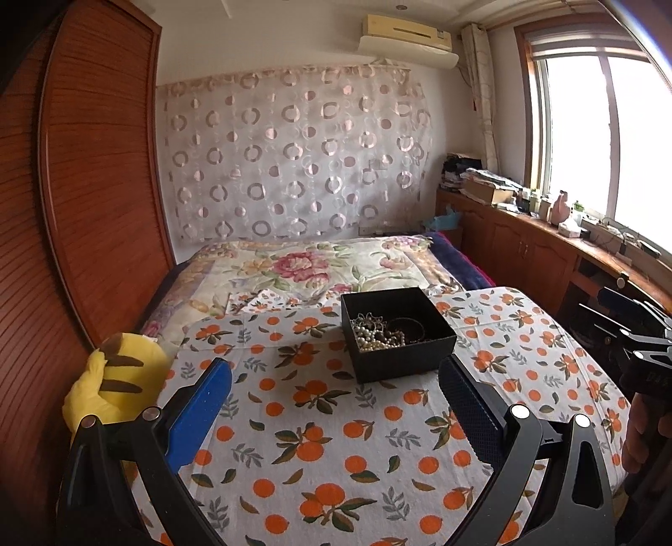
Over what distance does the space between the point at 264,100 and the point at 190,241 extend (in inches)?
53.67

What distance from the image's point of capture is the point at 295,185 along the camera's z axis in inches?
78.24

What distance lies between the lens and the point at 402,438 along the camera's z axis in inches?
9.19

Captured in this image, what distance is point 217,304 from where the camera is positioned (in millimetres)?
902

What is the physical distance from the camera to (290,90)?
159.5 cm

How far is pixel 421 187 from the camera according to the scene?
2.137m

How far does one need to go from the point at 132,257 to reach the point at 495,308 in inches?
47.88

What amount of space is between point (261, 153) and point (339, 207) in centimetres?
79.7

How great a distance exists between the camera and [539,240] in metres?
1.141

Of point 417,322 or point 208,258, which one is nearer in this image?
point 417,322

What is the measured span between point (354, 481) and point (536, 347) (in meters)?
0.353

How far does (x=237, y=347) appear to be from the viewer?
0.367 meters

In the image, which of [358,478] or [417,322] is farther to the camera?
[417,322]

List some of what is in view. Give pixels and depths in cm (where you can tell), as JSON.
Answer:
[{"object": "wooden counter", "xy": [546, 235], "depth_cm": 107.7}, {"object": "orange-print cloth", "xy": [319, 441], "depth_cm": 23.5}, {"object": "black open box", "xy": [395, 332], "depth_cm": 35.9}, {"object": "wooden wardrobe", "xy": [84, 189]}, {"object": "yellow plush toy", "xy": [114, 378]}, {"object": "floral quilt", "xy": [311, 265], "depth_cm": 123.1}]

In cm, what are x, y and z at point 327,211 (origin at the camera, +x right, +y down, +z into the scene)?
(-6.9, -63.0, 214.3)

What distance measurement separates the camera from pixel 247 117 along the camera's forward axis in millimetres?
1641

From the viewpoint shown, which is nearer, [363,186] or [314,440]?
[314,440]

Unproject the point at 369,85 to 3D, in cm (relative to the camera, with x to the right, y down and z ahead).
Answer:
(27.8, -164.9, 164.0)
